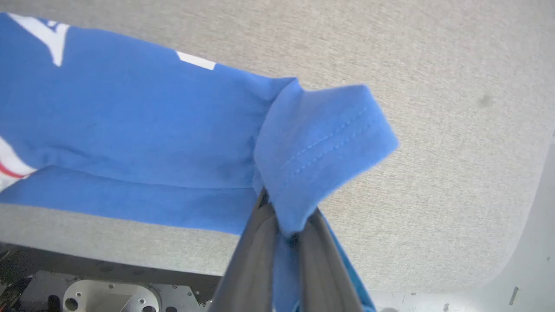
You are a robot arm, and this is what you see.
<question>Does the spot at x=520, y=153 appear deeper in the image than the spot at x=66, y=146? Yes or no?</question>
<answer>yes</answer>
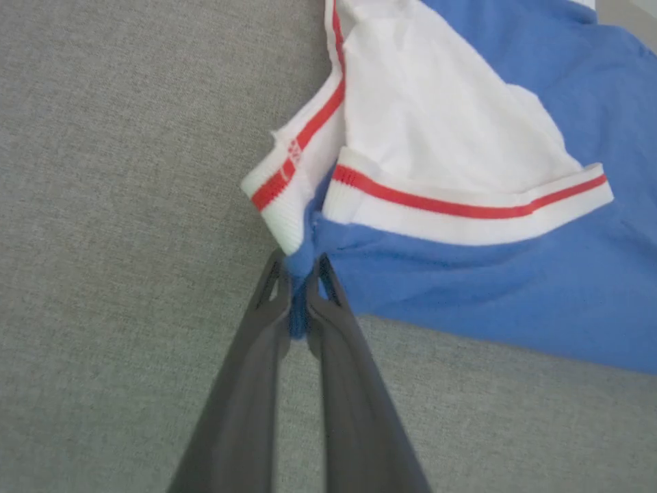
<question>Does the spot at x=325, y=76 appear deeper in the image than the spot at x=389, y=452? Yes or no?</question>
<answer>yes</answer>
